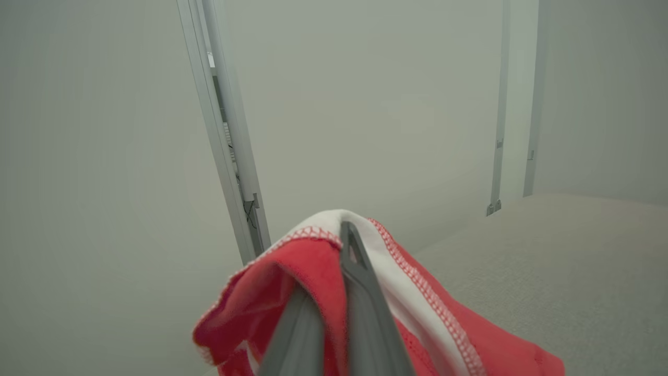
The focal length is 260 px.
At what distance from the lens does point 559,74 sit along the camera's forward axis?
2.722 feet

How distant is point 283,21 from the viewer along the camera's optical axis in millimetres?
479

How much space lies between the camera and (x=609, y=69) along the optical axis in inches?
28.22

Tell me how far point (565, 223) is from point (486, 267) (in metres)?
0.228

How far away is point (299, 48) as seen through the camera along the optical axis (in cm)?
51.0

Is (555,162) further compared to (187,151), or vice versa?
(555,162)

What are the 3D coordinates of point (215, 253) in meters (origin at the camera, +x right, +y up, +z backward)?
(-0.243, -0.089, -0.523)

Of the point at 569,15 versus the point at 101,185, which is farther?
the point at 569,15

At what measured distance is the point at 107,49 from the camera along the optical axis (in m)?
0.363

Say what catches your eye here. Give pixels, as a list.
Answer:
- clothing [271,292]

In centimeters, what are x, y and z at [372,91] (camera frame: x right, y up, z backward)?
(9.3, 29.0, -62.6)

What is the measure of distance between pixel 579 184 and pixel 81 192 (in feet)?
4.143

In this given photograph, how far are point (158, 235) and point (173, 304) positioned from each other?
5.71 inches

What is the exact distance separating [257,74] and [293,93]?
77 mm

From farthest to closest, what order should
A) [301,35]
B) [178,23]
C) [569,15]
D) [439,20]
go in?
[569,15] → [439,20] → [301,35] → [178,23]

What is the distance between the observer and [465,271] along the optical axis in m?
0.345

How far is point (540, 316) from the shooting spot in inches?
10.18

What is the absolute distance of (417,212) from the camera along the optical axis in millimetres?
838
